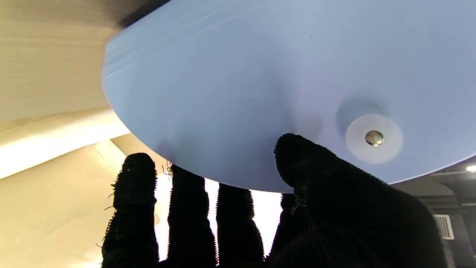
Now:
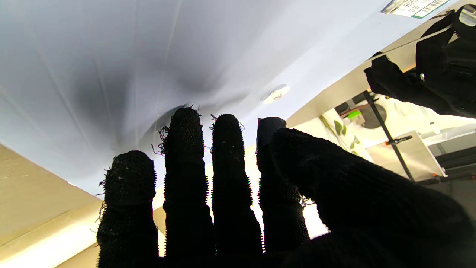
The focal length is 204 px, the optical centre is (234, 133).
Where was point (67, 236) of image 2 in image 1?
[24, 147]
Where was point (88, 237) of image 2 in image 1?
[48, 151]
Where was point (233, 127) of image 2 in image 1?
moved
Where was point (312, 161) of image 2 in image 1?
on the gripper
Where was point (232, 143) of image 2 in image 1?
moved
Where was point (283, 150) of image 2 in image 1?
on the gripper
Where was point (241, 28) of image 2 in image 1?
out of view
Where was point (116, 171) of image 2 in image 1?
on the gripper
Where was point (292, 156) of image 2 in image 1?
on the gripper
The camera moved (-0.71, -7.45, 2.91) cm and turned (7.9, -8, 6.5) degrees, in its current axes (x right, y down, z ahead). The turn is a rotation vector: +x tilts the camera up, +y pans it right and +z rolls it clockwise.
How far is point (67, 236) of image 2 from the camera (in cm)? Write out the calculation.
Same point in image 1: (24, 147)
Lens distortion: small
Corrected for the turn = (24, 147) rotated by (-7.9, 8, -6.5) degrees = (75, 192)
Parallax in y = 192 - 236 = -44 px
Pixels from centre = 192 - 133 = 59 px
Depth = (focal length * move down - pixels from centre * move ahead) / parallax = (204 * (-7.45) - 59 * 2.91) / (-44) = (-1519.8 - 171.69) / (-44) = -1691.49 / (-44) = 38.4 cm
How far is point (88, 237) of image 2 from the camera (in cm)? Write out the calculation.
Same point in image 1: (48, 151)
Lens distortion: small
Corrected for the turn = (48, 151) rotated by (-7.9, 8, -6.5) degrees = (95, 194)
Parallax in y = 194 - 237 = -43 px
Pixels from centre = 194 - 133 = 61 px
Depth = (focal length * move down - pixels from centre * move ahead) / parallax = (204 * (-7.45) - 61 * 2.91) / (-43) = (-1519.8 - 177.51) / (-43) = -1697.31 / (-43) = 39.5 cm
